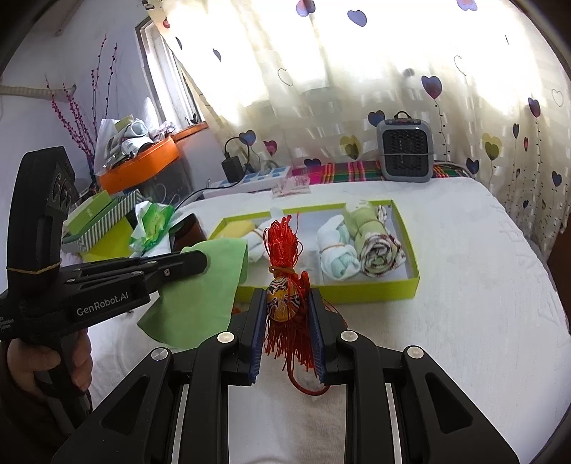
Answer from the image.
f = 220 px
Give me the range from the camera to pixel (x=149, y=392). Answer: 4.4 cm
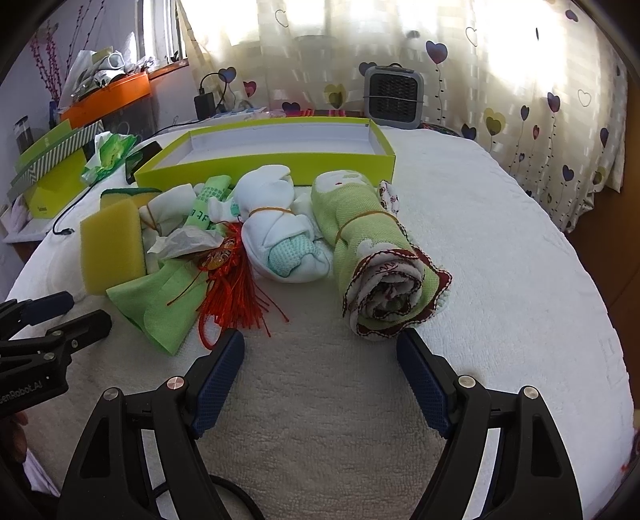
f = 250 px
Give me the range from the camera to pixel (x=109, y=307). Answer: 12.9 cm
